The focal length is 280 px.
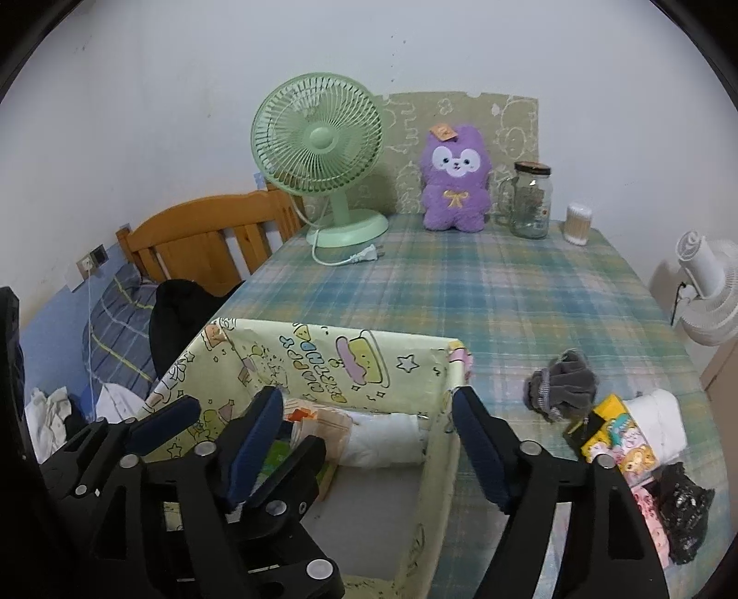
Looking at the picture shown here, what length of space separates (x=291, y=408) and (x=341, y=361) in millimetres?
63

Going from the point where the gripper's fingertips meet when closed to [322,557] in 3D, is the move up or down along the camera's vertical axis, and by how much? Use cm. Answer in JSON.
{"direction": "down", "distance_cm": 2.8}

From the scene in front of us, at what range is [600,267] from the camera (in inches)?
14.15

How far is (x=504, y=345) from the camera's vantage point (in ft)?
0.903

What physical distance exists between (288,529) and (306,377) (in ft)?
0.492

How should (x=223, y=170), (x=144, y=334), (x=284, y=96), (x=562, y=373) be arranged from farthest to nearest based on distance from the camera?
(x=144, y=334) → (x=223, y=170) → (x=284, y=96) → (x=562, y=373)

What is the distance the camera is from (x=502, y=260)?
0.409 metres

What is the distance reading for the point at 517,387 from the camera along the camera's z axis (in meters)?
0.233

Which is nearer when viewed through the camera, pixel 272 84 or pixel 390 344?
pixel 390 344

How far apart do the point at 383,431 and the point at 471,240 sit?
15.74 inches

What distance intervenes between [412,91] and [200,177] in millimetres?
620

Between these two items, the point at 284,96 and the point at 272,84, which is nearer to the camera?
the point at 284,96

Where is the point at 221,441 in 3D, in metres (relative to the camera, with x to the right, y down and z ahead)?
(-0.046, 0.039, 0.076)

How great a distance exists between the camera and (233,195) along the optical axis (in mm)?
662

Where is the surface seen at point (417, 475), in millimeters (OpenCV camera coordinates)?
(37, 114, 181)

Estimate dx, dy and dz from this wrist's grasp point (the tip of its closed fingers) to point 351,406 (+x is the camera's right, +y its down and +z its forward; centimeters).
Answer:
(-1.3, 3.3, 8.7)

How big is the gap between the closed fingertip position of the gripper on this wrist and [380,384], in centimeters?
6.4

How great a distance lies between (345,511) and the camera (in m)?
0.167

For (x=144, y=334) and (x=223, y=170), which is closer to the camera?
(x=223, y=170)

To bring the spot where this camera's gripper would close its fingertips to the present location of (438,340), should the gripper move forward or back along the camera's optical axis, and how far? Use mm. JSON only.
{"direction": "forward", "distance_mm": 33}

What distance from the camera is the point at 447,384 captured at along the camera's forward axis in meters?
0.145

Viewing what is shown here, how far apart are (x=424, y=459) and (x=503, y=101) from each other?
62.2 centimetres

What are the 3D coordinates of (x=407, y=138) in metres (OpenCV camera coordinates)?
(0.085, -0.377, 0.508)

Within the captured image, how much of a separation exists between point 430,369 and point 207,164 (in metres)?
0.811

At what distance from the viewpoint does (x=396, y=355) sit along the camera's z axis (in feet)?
0.567

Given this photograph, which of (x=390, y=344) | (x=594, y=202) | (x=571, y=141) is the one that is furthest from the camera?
(x=594, y=202)

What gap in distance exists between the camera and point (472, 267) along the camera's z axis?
0.401 metres
